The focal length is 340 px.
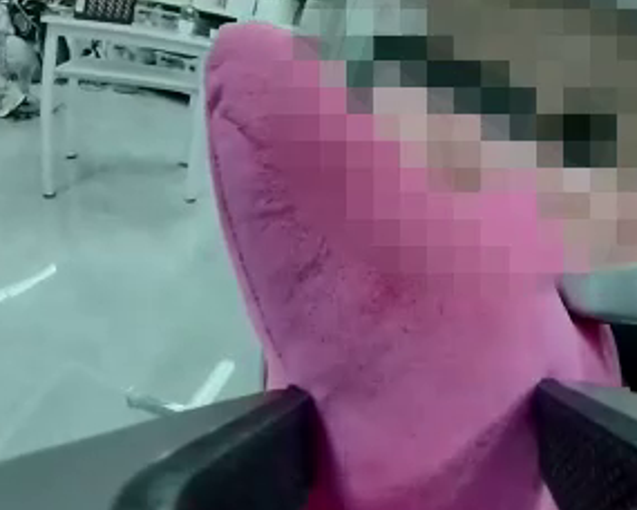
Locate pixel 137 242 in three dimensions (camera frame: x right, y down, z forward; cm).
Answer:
(-75.6, -3.7, 141.1)

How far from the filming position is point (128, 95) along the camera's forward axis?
127.93 inches

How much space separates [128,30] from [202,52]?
0.34m

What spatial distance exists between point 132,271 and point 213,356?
0.49 metres

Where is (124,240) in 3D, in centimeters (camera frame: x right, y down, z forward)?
(-81.1, -4.4, 139.6)

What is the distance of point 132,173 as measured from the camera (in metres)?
1.90

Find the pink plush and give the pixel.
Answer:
(394, 376)

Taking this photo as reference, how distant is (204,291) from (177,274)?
0.468 feet

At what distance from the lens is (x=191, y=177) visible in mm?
1738

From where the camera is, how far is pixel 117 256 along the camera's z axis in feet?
4.30

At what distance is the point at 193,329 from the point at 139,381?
24.4 centimetres

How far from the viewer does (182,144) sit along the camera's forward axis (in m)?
2.44

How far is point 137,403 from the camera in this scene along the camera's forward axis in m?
0.61

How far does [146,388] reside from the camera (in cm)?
90.3

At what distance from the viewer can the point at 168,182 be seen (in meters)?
1.91
